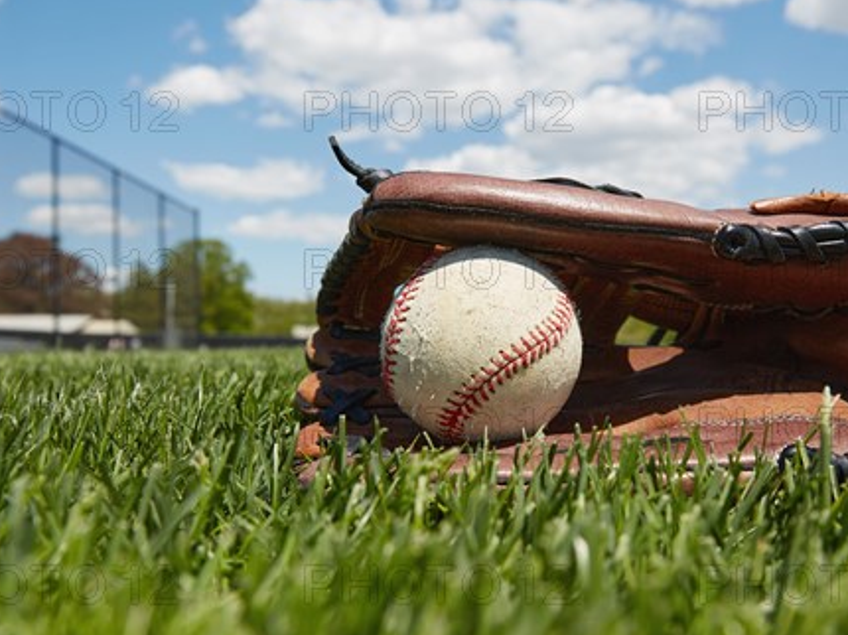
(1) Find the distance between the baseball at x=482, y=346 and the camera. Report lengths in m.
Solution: 0.422m.
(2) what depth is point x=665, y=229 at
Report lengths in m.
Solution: 0.438m.
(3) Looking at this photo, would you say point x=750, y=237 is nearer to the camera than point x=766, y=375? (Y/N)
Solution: Y.
